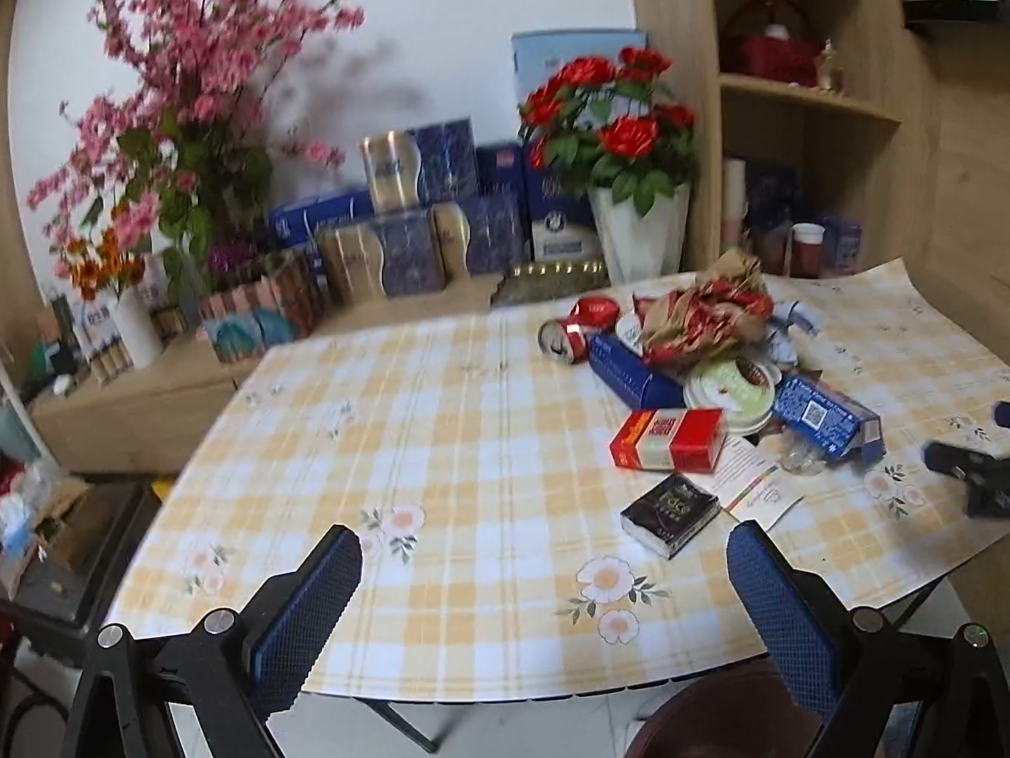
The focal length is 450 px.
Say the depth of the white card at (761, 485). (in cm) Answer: 32.6 centimetres
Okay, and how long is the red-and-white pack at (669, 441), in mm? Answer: 94 millimetres
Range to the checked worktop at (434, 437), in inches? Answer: 17.4 inches
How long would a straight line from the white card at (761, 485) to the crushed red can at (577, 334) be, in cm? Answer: 25.9 centimetres
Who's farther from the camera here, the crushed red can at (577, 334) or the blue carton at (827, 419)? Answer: the crushed red can
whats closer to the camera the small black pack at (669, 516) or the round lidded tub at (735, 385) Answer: the small black pack
